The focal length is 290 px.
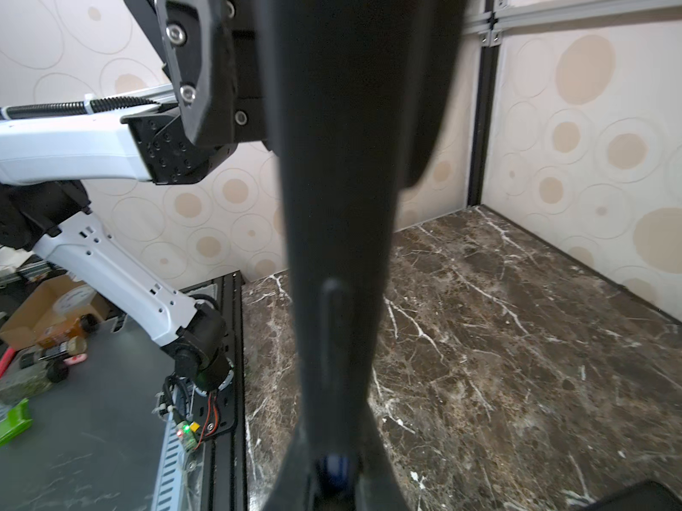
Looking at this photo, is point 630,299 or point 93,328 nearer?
point 630,299

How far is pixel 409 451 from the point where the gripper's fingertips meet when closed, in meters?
0.37

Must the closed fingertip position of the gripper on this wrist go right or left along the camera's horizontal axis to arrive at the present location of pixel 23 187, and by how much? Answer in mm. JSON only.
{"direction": "left", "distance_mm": 327}

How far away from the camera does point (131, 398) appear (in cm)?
52.3

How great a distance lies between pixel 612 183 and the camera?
544mm

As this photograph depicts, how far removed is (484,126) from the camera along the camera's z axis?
0.77m

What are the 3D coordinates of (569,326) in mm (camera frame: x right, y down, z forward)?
(392, 114, 500)

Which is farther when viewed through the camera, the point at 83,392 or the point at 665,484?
the point at 83,392

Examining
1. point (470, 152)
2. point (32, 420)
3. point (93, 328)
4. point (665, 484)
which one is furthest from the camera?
point (470, 152)

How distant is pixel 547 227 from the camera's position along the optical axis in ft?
2.29

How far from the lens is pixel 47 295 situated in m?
0.76

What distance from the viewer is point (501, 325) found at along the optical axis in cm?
52.3

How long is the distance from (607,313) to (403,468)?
438 millimetres

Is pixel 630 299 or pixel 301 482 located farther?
pixel 630 299

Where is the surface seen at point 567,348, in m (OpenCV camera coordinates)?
(0.368, 0.141, 0.473)

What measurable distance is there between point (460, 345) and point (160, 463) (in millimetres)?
508

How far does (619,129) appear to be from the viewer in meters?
0.51

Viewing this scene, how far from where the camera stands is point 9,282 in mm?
950

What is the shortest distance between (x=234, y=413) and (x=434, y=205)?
2.394ft

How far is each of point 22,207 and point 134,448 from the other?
0.37m

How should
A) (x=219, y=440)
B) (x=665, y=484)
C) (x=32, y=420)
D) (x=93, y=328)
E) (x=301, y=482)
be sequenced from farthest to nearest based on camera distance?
1. (x=93, y=328)
2. (x=32, y=420)
3. (x=219, y=440)
4. (x=665, y=484)
5. (x=301, y=482)

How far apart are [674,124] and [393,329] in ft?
1.74

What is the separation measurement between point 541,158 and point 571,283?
0.906 ft

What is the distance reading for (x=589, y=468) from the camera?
1.159 ft

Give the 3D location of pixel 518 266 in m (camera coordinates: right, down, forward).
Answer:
(0.385, 0.022, 0.631)

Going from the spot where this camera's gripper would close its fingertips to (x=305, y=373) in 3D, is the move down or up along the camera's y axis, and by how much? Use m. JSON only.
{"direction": "up", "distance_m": 0.030}

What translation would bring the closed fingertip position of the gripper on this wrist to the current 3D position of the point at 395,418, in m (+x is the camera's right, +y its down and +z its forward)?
(0.084, 0.177, 0.335)
